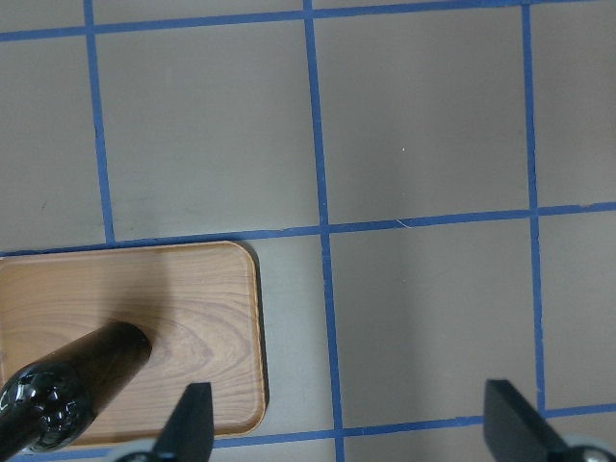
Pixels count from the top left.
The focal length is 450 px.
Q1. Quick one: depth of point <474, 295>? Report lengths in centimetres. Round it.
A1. Roughly 52 centimetres from the viewpoint.

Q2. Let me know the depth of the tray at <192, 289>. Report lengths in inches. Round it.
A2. It's about 20 inches away.

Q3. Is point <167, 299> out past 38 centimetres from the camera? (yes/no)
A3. Yes

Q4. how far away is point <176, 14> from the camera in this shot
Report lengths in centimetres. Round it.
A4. Its depth is about 49 centimetres.

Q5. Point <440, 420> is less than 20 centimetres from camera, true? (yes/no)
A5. No

